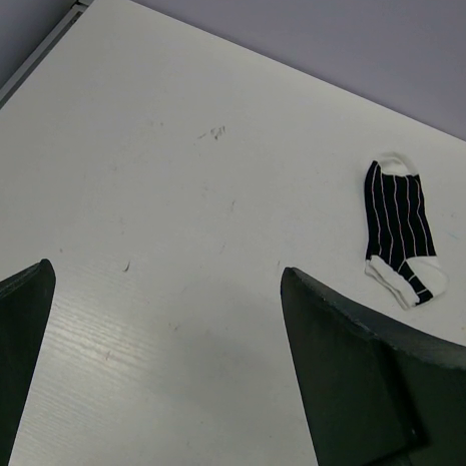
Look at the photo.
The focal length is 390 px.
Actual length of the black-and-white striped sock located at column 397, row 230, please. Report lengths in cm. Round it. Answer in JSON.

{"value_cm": 19}

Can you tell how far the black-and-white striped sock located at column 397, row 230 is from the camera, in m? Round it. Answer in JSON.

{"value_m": 0.47}

